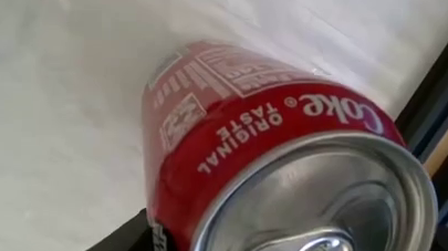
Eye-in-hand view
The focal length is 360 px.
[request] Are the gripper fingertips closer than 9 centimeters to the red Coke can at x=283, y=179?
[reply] Yes.
